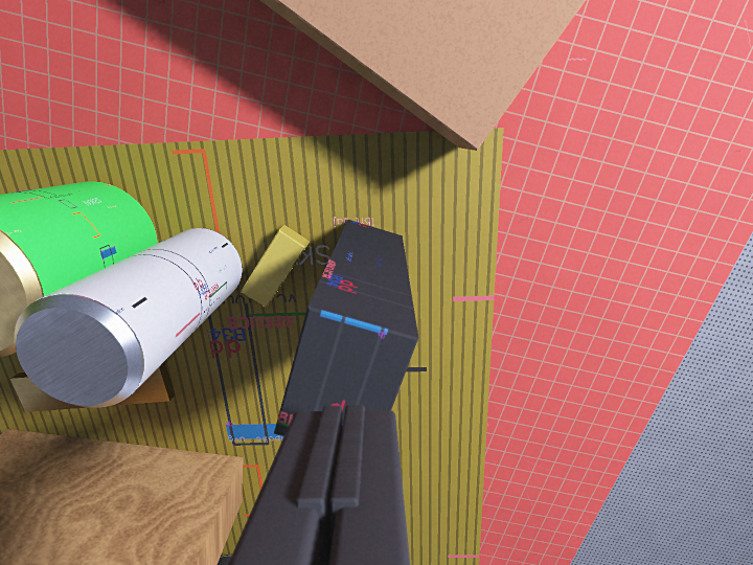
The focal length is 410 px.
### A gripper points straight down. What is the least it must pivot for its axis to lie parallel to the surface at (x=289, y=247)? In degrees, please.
90

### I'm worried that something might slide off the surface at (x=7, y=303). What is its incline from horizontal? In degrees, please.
0

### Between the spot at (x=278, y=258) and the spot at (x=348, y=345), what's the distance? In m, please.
0.149

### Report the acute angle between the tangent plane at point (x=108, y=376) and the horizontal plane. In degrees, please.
0

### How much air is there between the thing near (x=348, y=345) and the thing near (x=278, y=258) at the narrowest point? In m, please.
0.021

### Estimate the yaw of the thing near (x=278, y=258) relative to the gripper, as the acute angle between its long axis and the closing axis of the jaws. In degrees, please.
54

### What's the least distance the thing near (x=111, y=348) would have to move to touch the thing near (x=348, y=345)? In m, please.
0.061

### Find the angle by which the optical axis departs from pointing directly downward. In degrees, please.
19

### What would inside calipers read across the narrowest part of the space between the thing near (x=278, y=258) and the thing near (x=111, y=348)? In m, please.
0.005

